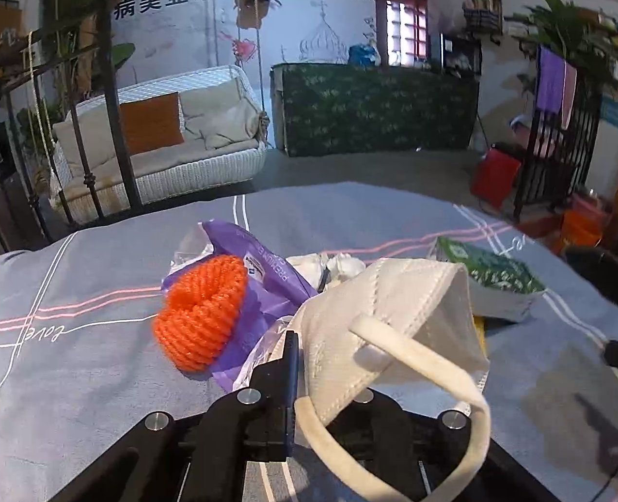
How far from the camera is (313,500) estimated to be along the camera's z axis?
5.11 inches

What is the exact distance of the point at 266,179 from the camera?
1902 mm

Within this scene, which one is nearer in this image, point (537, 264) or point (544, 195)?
point (537, 264)

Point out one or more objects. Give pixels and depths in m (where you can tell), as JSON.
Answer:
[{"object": "white mask", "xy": [380, 325]}, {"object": "desk", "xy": [60, 373], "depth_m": 0.189}, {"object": "purple wrapper", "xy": [265, 267], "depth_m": 0.239}]

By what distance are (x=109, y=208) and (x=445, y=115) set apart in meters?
2.700

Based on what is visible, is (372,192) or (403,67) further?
(403,67)

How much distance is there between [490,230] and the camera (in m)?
0.359

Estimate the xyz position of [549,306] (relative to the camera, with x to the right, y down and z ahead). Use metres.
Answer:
(0.260, 0.056, 0.240)

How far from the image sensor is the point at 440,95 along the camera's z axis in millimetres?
2236

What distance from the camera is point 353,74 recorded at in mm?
1990

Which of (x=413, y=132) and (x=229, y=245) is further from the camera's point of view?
(x=413, y=132)

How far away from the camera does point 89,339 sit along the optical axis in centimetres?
22.9

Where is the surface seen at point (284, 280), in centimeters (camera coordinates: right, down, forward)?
(-1.9, 2.3, 23.2)

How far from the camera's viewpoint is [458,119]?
2.399m

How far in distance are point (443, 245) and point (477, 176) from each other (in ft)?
5.807

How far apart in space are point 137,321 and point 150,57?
99.24 inches

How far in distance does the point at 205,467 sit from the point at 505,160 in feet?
6.194

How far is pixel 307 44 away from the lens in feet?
6.969
